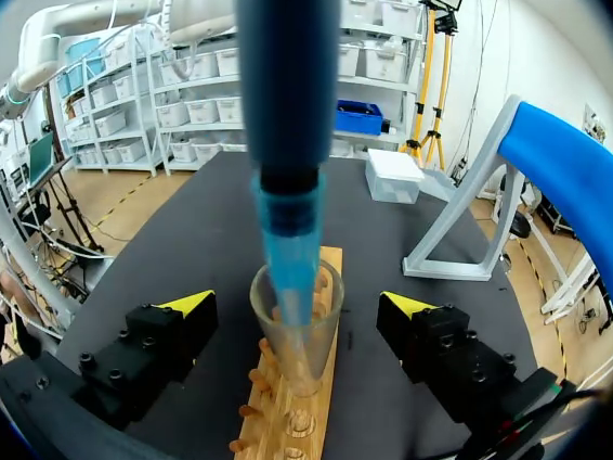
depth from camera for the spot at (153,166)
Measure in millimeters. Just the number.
2082

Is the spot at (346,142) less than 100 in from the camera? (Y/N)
Y

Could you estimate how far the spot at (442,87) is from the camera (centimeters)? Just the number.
129.5

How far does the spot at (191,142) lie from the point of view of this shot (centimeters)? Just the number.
192.3

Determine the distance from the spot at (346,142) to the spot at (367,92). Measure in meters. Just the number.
0.563

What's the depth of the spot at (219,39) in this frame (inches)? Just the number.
59.2

